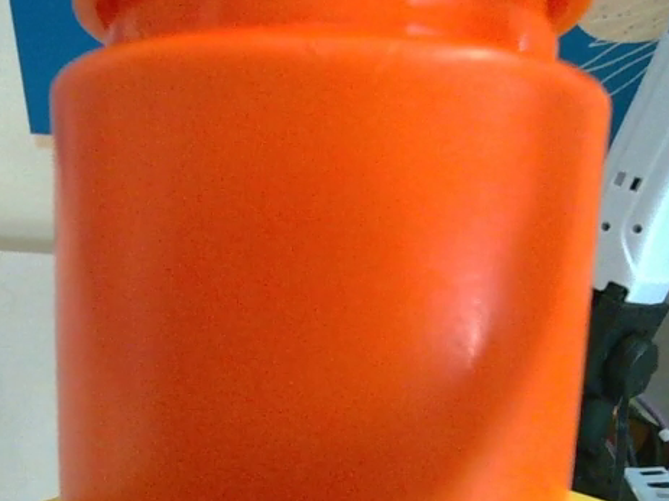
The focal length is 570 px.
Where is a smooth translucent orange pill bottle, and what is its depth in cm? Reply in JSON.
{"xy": [331, 153], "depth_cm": 4.6}
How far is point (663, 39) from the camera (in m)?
0.326
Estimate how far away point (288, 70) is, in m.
0.046
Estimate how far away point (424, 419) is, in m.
0.050
